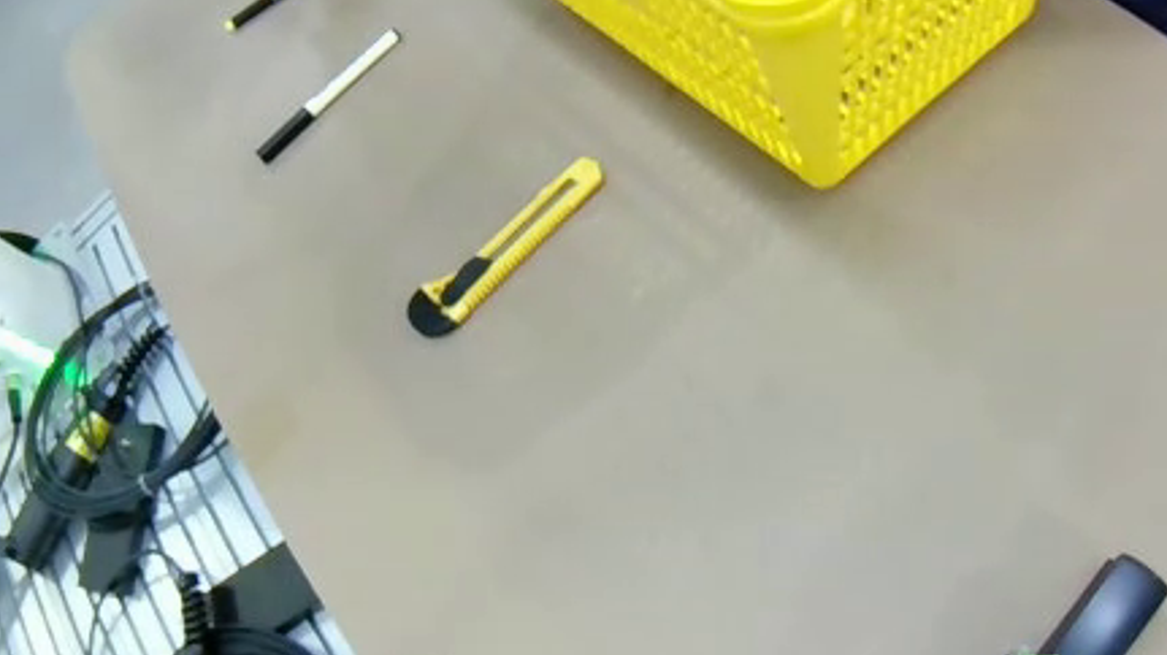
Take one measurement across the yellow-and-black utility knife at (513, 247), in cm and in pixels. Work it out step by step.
True span ≈ 14.4 cm
Endpoints: (414, 328), (603, 174)
Span in the image = √((603 − 414)² + (328 − 174)²) = 244 px
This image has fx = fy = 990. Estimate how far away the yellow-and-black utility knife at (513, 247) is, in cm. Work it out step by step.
Distance from the camera = focal length × true span / span in the image = 990 × 14.4 / 244 = 58.4 cm
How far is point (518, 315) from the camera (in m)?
0.557
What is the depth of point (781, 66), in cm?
42.0
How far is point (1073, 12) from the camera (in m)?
0.568
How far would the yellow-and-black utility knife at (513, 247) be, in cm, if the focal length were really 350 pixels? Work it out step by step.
Distance from the camera = focal length × true span / span in the image = 350 × 14.4 / 244 = 20.7 cm
